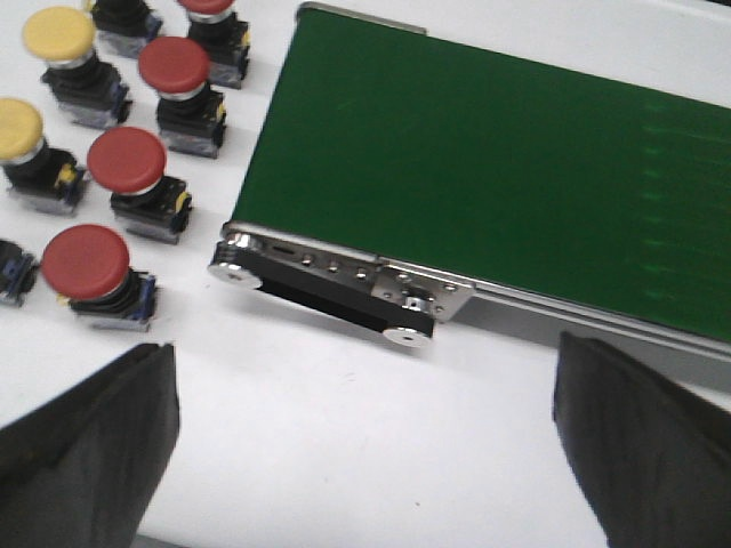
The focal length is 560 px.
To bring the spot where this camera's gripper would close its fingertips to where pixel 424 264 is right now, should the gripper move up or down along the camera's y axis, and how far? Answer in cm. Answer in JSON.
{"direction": "up", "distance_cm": 2.6}

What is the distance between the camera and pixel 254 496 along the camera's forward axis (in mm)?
303

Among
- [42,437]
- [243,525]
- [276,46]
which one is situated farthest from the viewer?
[276,46]

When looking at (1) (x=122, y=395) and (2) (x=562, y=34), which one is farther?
(2) (x=562, y=34)

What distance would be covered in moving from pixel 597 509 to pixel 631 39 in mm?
447

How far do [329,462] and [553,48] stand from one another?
1.139 feet

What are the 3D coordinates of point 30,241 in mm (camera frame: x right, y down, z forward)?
(-203, -6, 343)

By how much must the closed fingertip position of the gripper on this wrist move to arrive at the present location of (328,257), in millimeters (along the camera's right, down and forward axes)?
(-19, -30, 173)

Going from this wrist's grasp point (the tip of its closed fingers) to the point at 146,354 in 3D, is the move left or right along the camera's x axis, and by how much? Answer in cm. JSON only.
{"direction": "left", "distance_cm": 4.0}

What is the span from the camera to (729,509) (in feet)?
0.222

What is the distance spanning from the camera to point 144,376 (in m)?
0.099

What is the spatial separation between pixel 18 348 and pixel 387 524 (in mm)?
226

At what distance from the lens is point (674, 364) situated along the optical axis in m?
0.350

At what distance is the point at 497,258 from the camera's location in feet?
0.959

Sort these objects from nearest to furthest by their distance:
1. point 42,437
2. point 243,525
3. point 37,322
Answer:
point 42,437
point 243,525
point 37,322

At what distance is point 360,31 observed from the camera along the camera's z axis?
1.124 feet

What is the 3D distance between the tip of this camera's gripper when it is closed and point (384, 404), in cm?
21.9

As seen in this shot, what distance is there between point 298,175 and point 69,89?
15.9cm

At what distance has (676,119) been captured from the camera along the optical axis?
0.338 m

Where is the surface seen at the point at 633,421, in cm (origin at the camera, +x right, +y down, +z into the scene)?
(4.2, 2.7, 9.0)

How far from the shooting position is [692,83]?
0.442 metres

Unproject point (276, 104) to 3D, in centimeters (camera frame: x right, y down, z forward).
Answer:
(-5.0, -8.3, 31.8)

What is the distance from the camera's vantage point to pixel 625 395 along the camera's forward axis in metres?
0.092

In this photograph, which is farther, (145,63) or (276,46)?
(276,46)

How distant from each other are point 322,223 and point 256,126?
13.5 centimetres

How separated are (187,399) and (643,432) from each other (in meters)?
0.277
